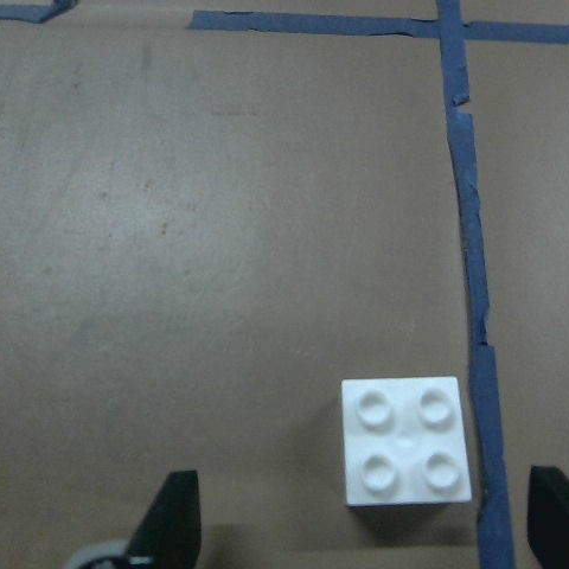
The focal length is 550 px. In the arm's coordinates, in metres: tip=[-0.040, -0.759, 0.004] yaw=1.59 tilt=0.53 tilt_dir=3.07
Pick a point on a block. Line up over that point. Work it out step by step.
Block: at (406, 456)
Going straight down, the gripper lands at: (360, 483)
Error right in the image ≈ 0.010 m
Error up in the image ≈ 0.005 m
Image right, in the arm's axes = (cos(yaw), sin(yaw)) = (cos(1.59), sin(1.59)) = (-0.019, 1.000)
Image up, in the arm's axes = (-sin(yaw), cos(yaw)) = (-1.000, -0.019)
Move = error right × image right + error up × image up = 0.010 × (-0.019, 1.000) + 0.005 × (-1.000, -0.019) = (-0.005, 0.010) m
Goal = tip + move = (-0.040, -0.759) + (-0.005, 0.010) = (-0.045, -0.749) m
Distance to move = √((-0.005)² + 0.010²) = 0.011 m
Lined up before the move (within 0.02 m)? 0.011 < 0.02, so yes
